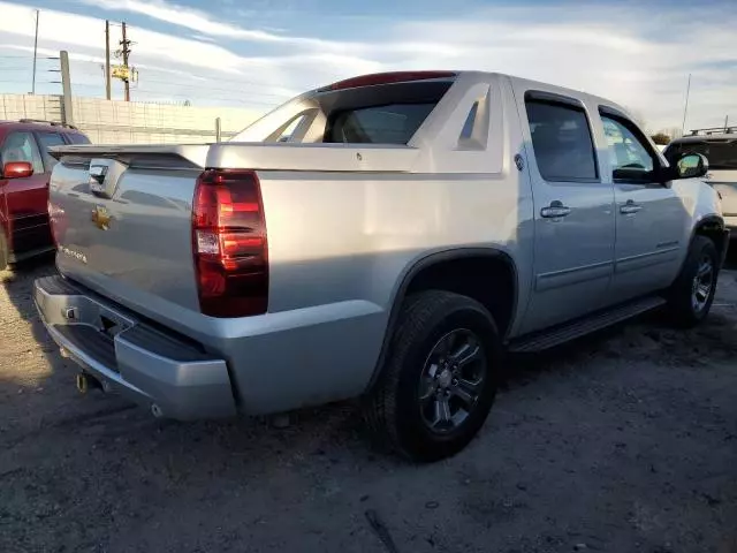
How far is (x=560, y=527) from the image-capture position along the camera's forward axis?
101 inches

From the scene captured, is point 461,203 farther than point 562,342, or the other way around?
point 562,342

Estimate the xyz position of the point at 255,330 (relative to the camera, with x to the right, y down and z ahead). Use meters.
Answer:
(-0.41, 0.19, 2.24)

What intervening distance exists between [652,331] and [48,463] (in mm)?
4628

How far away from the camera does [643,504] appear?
2717 millimetres

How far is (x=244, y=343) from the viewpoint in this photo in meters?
2.23

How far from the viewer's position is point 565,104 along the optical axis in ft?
12.6

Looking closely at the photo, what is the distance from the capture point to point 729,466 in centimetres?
307

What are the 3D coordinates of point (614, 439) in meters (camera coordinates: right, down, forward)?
(1.32, 0.87, 3.32)

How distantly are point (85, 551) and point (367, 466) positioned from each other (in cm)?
127

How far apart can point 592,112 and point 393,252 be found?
2200 mm

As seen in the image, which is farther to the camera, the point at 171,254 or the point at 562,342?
the point at 562,342

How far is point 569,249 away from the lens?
141 inches

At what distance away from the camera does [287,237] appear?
7.43 ft

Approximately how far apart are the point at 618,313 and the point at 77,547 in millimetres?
3544

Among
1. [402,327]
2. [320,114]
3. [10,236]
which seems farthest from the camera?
[10,236]

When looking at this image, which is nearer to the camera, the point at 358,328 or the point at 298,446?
the point at 358,328

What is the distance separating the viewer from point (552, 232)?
3.43m

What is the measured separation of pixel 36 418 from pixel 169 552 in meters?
1.53

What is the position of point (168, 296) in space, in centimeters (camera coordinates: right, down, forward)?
(-79, 8, 244)

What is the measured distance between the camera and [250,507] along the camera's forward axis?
2658 millimetres

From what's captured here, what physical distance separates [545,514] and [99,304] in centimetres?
219

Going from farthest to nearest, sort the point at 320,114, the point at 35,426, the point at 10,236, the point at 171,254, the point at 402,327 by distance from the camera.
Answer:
the point at 10,236 > the point at 320,114 > the point at 35,426 > the point at 402,327 > the point at 171,254
